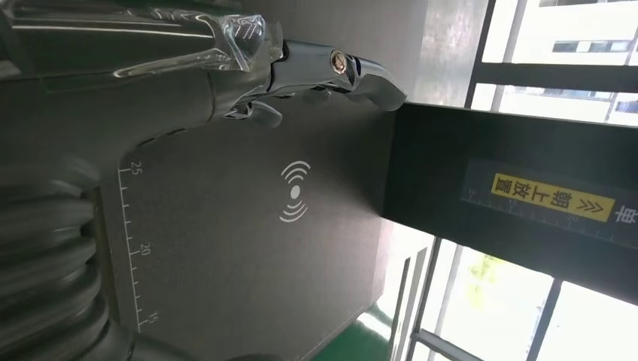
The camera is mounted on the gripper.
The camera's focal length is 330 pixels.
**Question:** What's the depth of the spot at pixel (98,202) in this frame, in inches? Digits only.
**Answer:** 5.3

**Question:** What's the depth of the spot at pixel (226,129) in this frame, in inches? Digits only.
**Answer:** 6.9

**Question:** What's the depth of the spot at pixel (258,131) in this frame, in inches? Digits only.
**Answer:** 7.6

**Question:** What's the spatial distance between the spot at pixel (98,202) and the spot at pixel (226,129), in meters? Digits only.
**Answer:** 0.069

